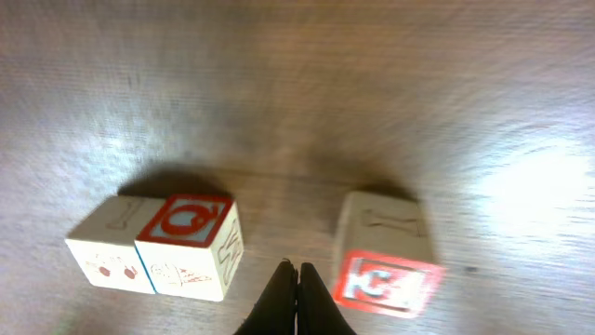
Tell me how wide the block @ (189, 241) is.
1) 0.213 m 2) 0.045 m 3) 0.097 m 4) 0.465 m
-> 2
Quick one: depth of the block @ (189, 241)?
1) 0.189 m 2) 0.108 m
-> 2
